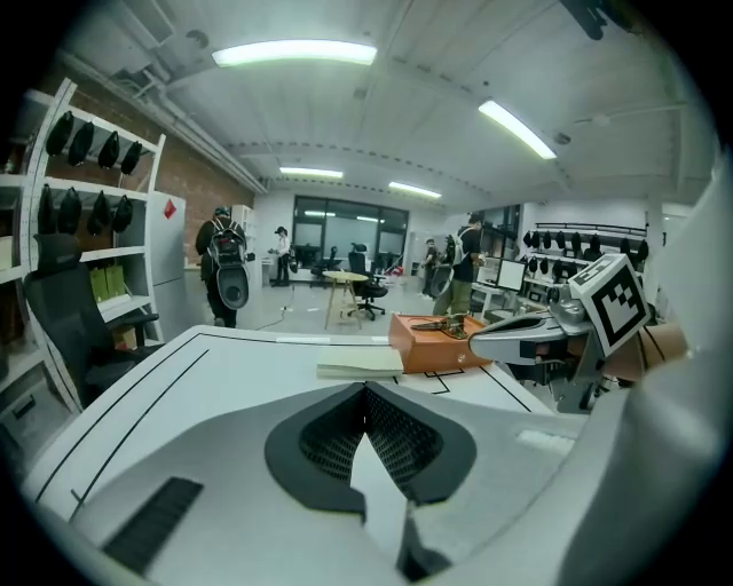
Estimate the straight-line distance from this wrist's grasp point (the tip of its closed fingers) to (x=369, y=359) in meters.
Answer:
0.226

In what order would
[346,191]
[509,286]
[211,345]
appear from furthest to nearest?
[346,191], [509,286], [211,345]

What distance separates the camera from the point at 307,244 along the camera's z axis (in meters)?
4.595

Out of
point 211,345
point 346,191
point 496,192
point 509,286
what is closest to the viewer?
point 211,345

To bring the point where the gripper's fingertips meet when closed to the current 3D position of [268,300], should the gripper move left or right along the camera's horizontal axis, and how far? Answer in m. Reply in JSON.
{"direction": "left", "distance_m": 1.831}

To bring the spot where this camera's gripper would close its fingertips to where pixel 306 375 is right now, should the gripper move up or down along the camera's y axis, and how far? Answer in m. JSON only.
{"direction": "down", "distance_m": 0.096}

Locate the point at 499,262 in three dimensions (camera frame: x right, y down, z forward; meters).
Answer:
(1.967, -0.466, 2.123)

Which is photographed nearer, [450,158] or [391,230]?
[450,158]

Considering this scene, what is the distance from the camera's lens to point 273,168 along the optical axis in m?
3.237

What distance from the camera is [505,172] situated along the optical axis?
2.238 m

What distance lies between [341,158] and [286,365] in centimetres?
349.3

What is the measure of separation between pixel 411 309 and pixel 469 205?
11.578 ft

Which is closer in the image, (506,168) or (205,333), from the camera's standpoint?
(205,333)

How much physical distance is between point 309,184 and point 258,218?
168.5 centimetres

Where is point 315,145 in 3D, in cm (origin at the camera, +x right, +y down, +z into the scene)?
(-87.8, -266.0, 245.9)

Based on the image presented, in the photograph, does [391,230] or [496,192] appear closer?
[496,192]

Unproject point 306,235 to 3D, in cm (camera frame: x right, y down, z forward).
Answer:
(-162.6, -165.7, 453.7)

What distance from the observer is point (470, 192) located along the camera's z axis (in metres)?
3.266

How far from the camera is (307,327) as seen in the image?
2208 mm

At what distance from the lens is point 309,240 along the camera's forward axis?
15.052ft

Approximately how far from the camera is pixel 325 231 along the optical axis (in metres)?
4.555

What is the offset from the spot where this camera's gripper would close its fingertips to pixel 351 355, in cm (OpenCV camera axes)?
(-3.5, 6.8, 22.2)

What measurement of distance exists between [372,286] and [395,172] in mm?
2354

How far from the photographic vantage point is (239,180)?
296.9cm

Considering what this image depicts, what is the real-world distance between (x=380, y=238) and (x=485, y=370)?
4852mm

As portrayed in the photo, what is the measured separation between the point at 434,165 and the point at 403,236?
230.3 cm

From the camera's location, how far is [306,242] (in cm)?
457.9
